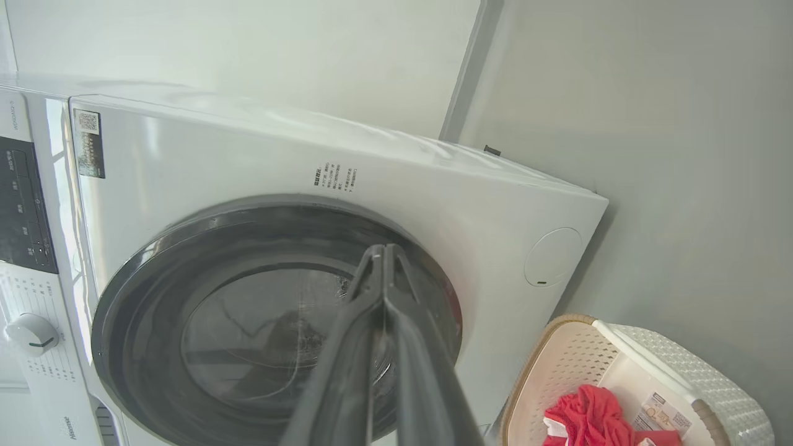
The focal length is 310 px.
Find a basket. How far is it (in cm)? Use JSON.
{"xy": [697, 391], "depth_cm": 27.0}
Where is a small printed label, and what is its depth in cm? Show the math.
Location: (334, 177)
Opposite edges: (314, 173), (356, 180)
Size in the image = √((356 − 314)² + (180 − 173)²) = 43 px
Real size ≈ 5.0 cm
Distance = focal length × real size ÷ size in the image = 310 × 5.0 ÷ 43 = 36.0 cm
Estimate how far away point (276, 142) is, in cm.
34.2
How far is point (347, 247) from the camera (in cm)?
39.7
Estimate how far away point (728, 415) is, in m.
0.259
